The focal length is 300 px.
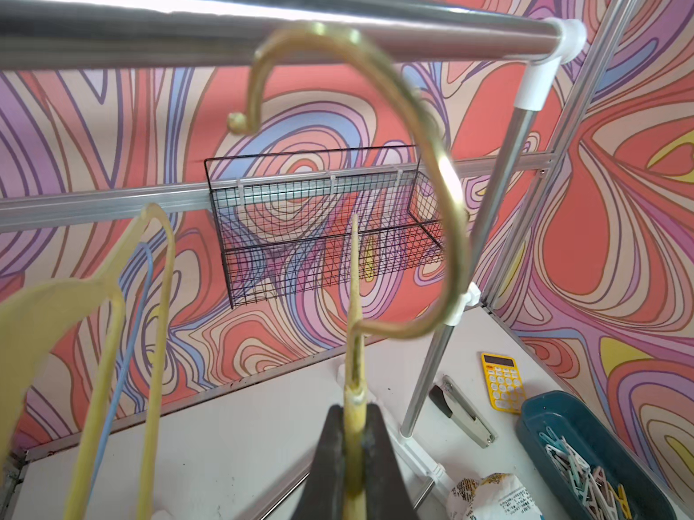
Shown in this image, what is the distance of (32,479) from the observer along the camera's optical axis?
53.7 cm

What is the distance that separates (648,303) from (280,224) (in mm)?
762

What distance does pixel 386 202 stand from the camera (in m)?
0.63

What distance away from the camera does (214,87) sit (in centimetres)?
40.5

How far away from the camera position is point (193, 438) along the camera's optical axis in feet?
1.99

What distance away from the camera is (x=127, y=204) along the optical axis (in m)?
0.42

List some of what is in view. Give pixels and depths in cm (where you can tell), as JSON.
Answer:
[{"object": "bare hanger", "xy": [354, 288]}, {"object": "hook", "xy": [452, 201]}, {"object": "rail", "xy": [244, 39], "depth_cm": 9.4}]

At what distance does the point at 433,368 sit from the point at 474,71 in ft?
1.65

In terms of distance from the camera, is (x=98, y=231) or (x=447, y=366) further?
(x=447, y=366)

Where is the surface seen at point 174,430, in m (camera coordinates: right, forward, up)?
(-0.352, 0.615, -0.327)

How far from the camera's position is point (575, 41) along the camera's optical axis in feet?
0.77

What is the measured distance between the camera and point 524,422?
2.041 ft

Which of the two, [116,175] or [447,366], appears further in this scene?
[447,366]

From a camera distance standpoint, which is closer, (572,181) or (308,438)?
(308,438)

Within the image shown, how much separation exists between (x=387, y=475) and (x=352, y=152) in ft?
1.72

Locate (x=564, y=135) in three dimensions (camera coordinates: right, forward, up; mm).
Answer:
(511, 693, 274)

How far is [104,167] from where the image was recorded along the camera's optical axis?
1.316 feet

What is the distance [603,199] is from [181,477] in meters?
1.01
